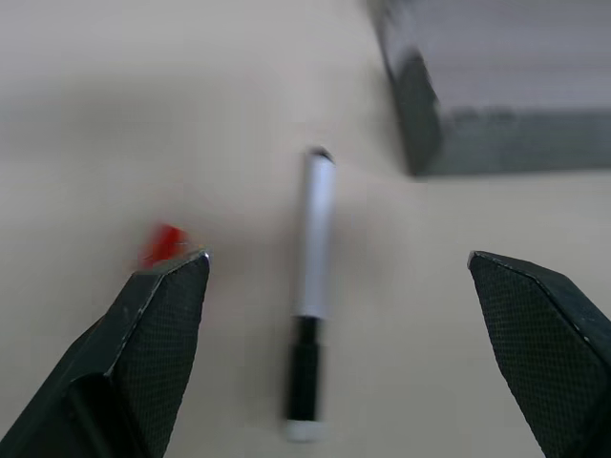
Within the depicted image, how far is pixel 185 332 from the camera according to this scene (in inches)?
3.30

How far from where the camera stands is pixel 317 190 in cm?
15.6

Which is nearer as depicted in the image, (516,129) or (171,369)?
(171,369)

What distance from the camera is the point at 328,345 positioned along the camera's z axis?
13.3 centimetres

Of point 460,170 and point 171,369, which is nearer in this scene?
point 171,369

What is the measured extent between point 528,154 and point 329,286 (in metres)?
0.103

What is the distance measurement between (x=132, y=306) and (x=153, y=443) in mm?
25

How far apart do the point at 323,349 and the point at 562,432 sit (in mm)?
77

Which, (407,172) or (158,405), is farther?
(407,172)

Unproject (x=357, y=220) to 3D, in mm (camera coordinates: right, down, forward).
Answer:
(21, -4, 154)

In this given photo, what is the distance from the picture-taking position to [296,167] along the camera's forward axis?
15.9 cm

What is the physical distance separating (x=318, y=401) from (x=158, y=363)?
0.234 feet

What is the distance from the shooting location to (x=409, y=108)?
0.165m

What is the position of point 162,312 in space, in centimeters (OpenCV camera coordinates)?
(-2.7, 1.6, 7.1)

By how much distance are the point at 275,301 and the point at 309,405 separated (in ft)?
0.120

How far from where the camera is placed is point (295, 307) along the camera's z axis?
13.6 cm

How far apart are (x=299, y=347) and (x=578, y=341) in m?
0.086

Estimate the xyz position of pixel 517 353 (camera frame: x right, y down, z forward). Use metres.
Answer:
(0.045, 0.027, 0.080)

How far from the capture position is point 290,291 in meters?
0.139

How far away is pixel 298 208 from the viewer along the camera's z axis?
15.2 cm

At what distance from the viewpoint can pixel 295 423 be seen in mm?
120
